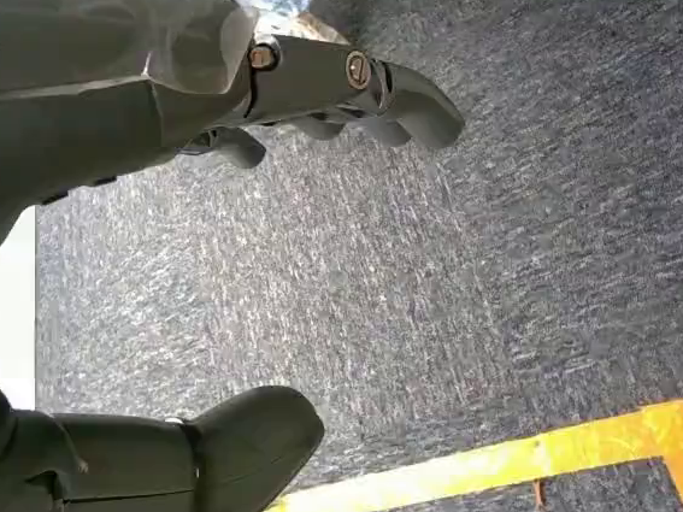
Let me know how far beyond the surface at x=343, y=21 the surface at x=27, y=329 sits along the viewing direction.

Behind the surface at x=343, y=21, at a greater camera distance, sits the surface at x=27, y=329, by 36.7 centimeters.

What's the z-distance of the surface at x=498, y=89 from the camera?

The surface at x=498, y=89 appears at a camera distance of 67.3 centimeters.

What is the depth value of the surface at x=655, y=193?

From where the picture was taken, the surface at x=655, y=193 is about 54.5 centimeters away.

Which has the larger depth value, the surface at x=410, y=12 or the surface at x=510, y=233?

Between the surface at x=510, y=233 and the surface at x=410, y=12, the one that lies farther from the camera is the surface at x=410, y=12.

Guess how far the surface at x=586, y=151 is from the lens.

The distance from the camera to the surface at x=586, y=151 is 59.4 centimeters.

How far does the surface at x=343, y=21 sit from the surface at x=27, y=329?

The distance of the surface at x=27, y=329 from the surface at x=343, y=21 is about 101.8 centimeters.

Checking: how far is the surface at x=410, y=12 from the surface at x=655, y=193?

In the real scene, the surface at x=410, y=12 and the surface at x=655, y=193 are separated by 44.1 centimeters, point to point.

